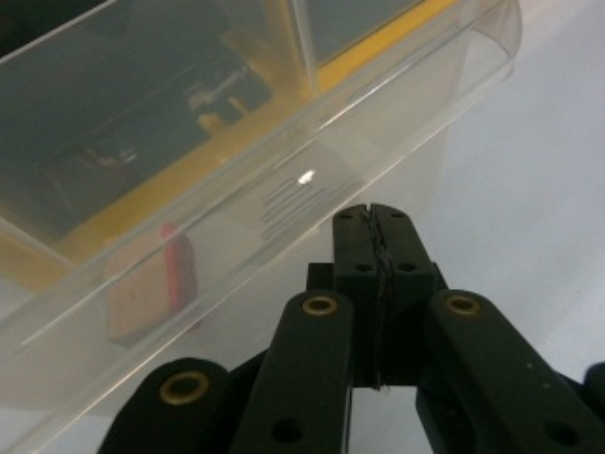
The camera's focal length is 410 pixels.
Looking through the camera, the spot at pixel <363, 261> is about 0.081 meters away.
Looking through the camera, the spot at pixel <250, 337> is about 0.154 meters away.
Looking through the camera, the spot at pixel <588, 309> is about 0.140 meters away.
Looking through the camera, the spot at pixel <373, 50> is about 0.189 meters away.
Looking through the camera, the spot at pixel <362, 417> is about 0.137 meters away.
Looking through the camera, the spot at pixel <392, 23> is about 0.194 meters away.
